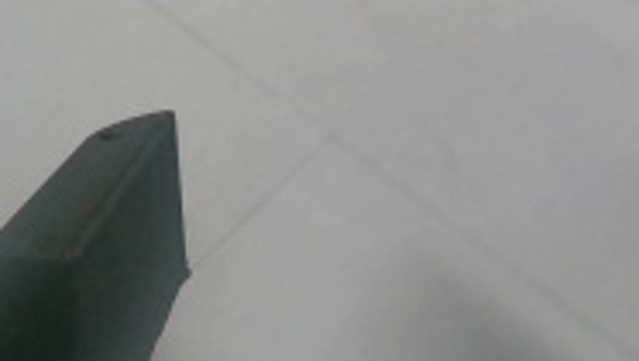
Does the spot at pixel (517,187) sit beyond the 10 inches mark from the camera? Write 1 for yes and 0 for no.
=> 0
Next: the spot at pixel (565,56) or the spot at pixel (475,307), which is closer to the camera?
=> The spot at pixel (475,307)
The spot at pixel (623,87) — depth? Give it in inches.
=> 6.4 inches
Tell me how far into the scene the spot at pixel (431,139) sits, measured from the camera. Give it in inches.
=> 6.3 inches
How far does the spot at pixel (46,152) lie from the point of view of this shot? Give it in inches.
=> 6.4 inches
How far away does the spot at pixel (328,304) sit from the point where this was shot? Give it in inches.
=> 5.6 inches
